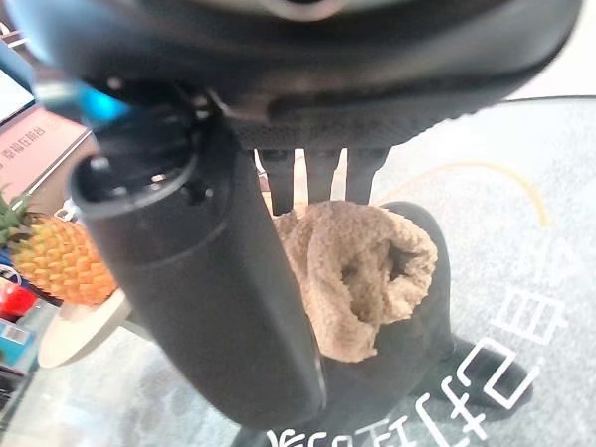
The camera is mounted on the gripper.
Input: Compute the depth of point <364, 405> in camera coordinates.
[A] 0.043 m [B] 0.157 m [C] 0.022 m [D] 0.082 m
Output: [B] 0.157 m
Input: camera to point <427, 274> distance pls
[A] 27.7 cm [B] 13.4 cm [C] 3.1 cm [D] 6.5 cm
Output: [B] 13.4 cm
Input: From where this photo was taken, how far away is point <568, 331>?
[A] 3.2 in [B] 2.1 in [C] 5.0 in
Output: [C] 5.0 in
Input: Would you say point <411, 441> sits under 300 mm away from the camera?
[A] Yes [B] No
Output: [A] Yes
